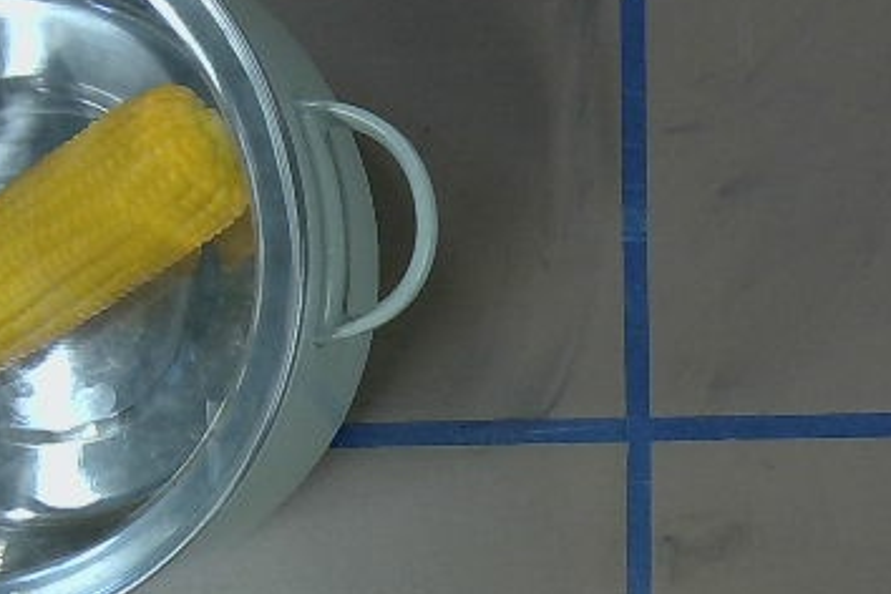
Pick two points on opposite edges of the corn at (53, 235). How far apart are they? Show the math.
Physical size ≈ 4.9 cm
Endpoints: (16, 179), (102, 309)
Apparent size = √((102 − 16)² + (309 − 179)²) = 156 px
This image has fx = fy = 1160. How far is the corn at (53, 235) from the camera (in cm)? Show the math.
Distance = focal length × physical size ÷ apparent size = 1160 × 4.9 ÷ 156 = 36.4 cm
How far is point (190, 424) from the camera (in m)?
0.411
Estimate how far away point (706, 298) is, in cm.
46.8
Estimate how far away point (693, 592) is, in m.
0.481
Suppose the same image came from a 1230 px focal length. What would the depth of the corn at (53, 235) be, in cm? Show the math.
Distance = focal length × physical size ÷ apparent size = 1230 × 4.9 ÷ 156 = 38.6 cm
